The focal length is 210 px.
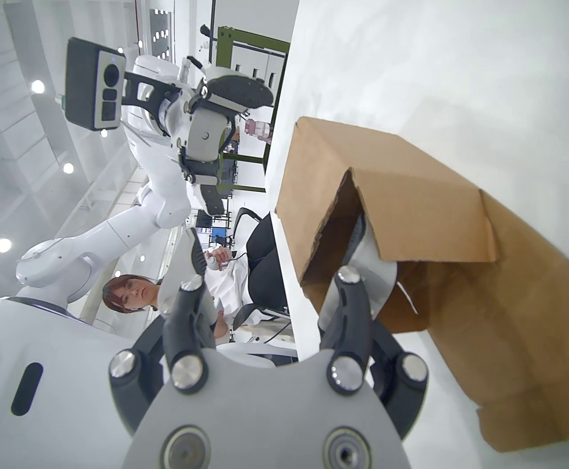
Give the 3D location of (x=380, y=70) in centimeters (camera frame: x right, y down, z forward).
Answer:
(9.1, -13.7, 17.7)

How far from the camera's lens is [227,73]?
158 mm

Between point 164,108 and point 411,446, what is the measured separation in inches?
15.01

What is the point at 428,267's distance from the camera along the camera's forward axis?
5.14 inches

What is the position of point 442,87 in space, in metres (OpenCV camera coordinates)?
(0.103, -0.086, 0.123)

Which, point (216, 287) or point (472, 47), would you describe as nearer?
point (472, 47)

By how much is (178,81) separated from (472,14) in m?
0.285

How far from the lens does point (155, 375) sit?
0.066m

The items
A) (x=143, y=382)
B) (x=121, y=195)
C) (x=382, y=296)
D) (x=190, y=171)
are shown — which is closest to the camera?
(x=143, y=382)

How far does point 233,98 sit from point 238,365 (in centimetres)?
19.8

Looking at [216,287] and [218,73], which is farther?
[216,287]

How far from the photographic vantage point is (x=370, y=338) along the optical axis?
6.6 cm

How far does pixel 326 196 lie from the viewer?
0.104 m

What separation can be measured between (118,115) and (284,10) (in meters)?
1.307

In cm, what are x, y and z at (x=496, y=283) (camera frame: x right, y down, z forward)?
(10.5, 2.8, 9.3)

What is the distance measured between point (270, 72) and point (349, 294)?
1.785 metres

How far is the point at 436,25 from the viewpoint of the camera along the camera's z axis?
0.404ft

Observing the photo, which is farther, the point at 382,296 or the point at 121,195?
the point at 121,195

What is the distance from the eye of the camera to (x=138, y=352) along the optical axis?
0.068 m

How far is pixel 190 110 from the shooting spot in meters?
0.202

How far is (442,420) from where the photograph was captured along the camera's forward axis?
0.369 ft

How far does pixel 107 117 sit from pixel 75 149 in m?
6.026

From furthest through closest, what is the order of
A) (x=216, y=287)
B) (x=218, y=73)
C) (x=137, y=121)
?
(x=216, y=287), (x=137, y=121), (x=218, y=73)
